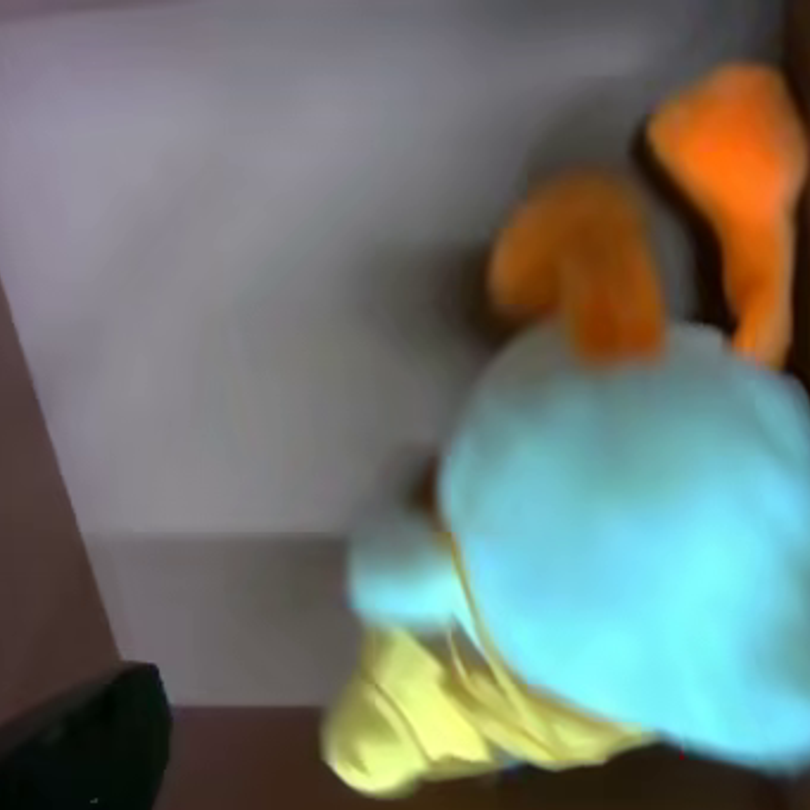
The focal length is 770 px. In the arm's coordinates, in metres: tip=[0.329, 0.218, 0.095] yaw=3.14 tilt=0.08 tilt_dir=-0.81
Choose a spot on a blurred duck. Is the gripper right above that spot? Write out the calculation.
Blurred duck: at (647, 547)
Going straight down, the gripper lands at: (533, 557)
Offset right in the image ≈ 0.019 m
Offset up in the image ≈ 0.003 m
Image right, in the arm's axes = (cos(yaw), sin(yaw)) = (cos(3.14), sin(3.14)) = (-1.000, 0.002)
Image up, in the arm's axes = (-sin(yaw), cos(yaw)) = (-0.002, -1.000)
Move = offset right × image right + offset up × image up = 0.019 × (-1.000, 0.002) + 0.003 × (-0.002, -1.000) = (-0.019, -0.003) m
Goal = tip + move = (0.329, 0.218) + (-0.019, -0.003) = (0.310, 0.215) m
Length of the move = √((-0.019)² + (-0.003)²) = 0.019 m
Lined up (within 0.02 m)? 0.019 < 0.02, so yes
